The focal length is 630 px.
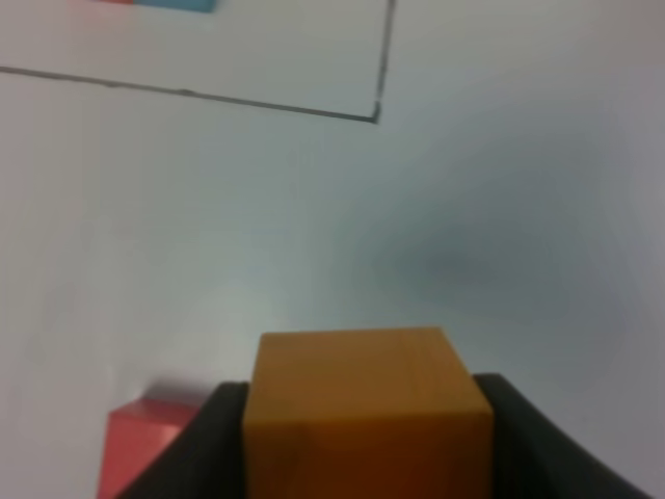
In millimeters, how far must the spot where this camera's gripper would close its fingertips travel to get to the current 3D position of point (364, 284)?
194

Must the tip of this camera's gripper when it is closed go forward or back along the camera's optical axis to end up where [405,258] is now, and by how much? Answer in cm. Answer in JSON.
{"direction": "forward", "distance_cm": 19.3}

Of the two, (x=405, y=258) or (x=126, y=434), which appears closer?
(x=126, y=434)

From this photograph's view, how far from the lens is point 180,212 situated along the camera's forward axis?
1.055 feet

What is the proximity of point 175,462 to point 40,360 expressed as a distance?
0.252 meters

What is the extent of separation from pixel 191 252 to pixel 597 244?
20.0cm

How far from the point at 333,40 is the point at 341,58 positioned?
0.035 ft

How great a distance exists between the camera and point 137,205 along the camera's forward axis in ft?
1.059

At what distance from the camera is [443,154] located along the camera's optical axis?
0.315 meters

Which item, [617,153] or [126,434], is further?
[617,153]

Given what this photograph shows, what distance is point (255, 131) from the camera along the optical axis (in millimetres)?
322

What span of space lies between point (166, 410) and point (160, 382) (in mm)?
19

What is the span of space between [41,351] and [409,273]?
0.189 m

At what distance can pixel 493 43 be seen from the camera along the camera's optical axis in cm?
31.8

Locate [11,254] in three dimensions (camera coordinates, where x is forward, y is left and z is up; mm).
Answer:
(324, 164, -2)

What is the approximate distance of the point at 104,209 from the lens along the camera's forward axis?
324 millimetres

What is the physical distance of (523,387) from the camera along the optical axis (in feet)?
1.004

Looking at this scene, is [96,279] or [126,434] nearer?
[126,434]

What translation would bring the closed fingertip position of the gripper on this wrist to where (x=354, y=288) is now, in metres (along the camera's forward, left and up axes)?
(0.193, -0.007, 0.011)

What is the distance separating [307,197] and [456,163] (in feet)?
0.250

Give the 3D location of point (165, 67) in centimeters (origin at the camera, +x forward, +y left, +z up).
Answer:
(32.6, 8.6, 9.4)

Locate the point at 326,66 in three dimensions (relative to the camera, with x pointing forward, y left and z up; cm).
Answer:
(32.1, 0.4, 9.3)

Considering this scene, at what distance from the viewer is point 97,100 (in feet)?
1.073

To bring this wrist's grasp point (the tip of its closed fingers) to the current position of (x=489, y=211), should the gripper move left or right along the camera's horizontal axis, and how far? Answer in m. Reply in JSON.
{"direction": "right", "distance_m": 0.074}

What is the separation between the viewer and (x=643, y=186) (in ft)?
1.014
